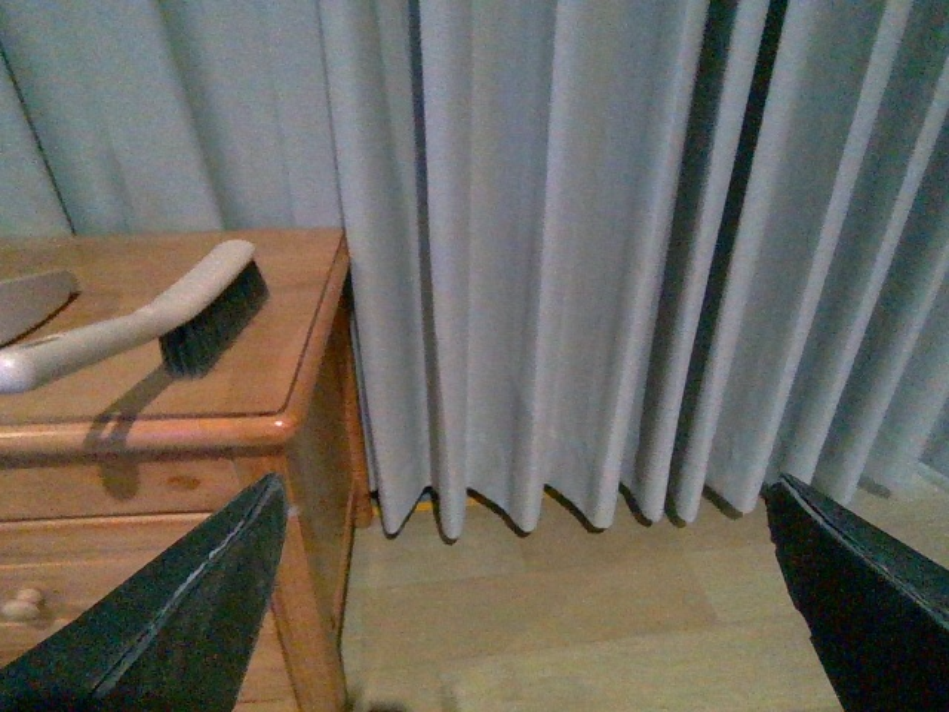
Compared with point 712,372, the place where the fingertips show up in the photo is lower.
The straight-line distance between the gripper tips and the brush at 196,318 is 440mm.
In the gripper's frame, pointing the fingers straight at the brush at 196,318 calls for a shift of 232mm to the left and 135mm down.
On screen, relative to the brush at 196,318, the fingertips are lower.
